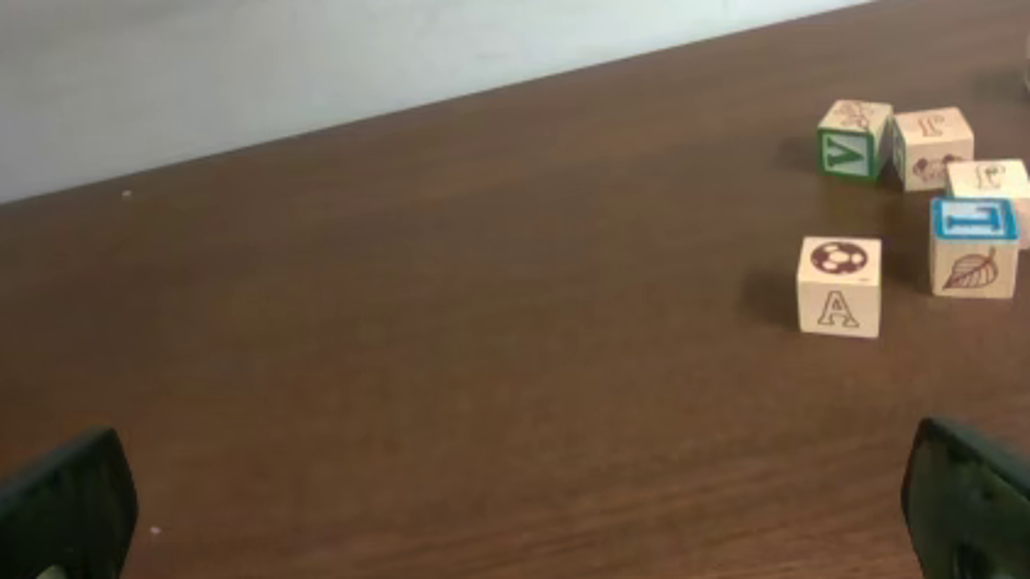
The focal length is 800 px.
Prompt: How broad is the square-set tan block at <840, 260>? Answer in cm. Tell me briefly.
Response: The breadth of the square-set tan block at <840, 260> is about 3.0 cm.

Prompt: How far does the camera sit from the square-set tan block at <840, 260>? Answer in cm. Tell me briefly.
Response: Looking through the camera, the square-set tan block at <840, 260> is about 32.1 cm away.

